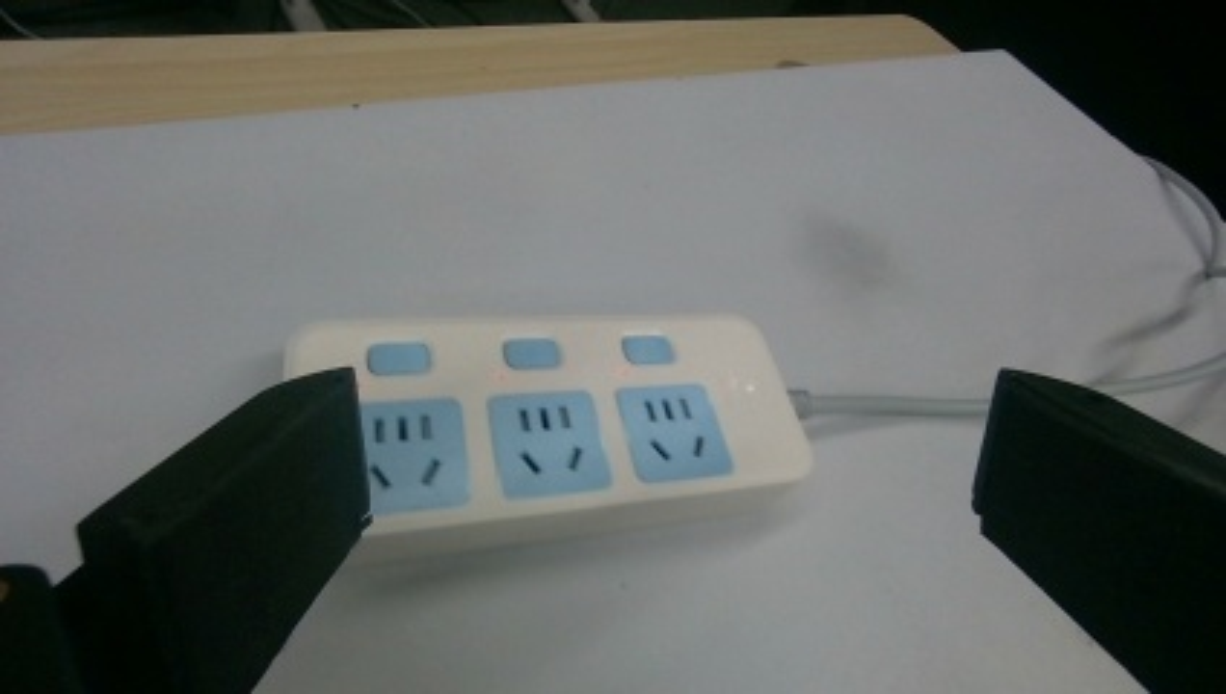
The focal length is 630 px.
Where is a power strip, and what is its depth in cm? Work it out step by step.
Pixel: (556, 426)
Edges: (547, 318), (551, 535)
Apparent span = √((551 − 547)² + (535 − 318)²) = 217 px
True span ≈ 7.2 cm
Depth = focal length × true span ÷ apparent span = 630 × 7.2 ÷ 217 = 20.9 cm
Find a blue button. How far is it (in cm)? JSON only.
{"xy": [394, 357], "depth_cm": 19.4}
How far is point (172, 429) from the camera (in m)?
0.195
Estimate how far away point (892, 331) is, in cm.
31.3
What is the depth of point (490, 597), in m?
0.192
